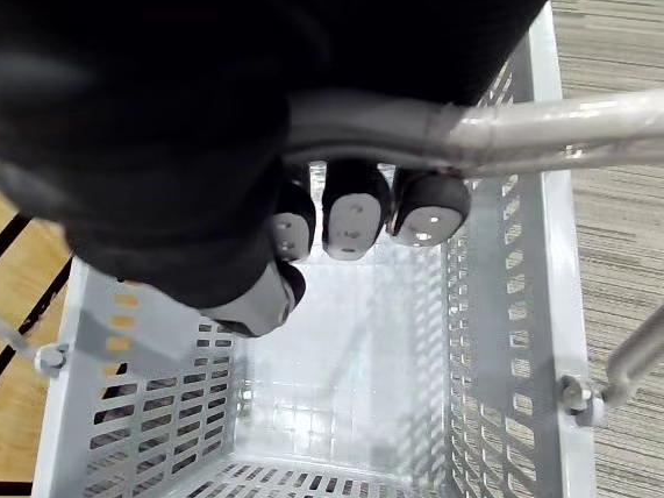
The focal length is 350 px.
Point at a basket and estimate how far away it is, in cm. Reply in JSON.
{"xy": [399, 411], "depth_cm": 33.3}
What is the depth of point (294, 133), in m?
0.065
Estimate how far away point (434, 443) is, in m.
0.317
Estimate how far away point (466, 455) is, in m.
0.261
